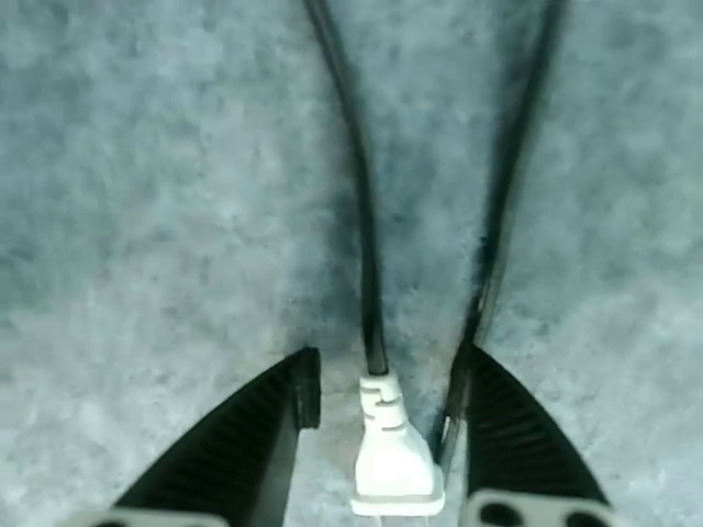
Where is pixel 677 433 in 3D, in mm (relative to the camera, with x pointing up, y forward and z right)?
(-49, 144, 91)

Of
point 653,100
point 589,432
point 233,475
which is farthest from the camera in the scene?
point 589,432

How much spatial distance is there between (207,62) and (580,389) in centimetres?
11.9

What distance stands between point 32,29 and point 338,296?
0.08m

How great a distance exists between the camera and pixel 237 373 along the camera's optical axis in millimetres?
120

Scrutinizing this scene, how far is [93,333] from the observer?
0.366 feet

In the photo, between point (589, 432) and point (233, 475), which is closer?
point (233, 475)

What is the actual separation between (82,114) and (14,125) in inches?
0.51

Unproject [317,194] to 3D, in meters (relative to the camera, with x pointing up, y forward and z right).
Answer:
(0.015, 0.103, -0.010)

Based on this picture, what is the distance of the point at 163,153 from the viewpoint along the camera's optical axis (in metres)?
0.10

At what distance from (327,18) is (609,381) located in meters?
0.11

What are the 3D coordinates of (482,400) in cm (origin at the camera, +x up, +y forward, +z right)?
(-2.8, 10.3, 2.5)

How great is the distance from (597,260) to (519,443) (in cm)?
5.0

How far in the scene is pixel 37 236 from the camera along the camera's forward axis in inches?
3.99

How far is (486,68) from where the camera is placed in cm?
9.7

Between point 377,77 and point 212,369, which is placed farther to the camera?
point 212,369

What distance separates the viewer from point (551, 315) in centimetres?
12.2

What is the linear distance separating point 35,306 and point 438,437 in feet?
0.34

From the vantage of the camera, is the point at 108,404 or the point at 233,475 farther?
the point at 108,404

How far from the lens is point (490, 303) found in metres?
0.12

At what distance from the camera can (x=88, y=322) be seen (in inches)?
4.35

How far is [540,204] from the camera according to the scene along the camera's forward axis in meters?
0.11

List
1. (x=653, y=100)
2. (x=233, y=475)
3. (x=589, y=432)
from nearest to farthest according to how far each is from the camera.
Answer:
(x=233, y=475) < (x=653, y=100) < (x=589, y=432)
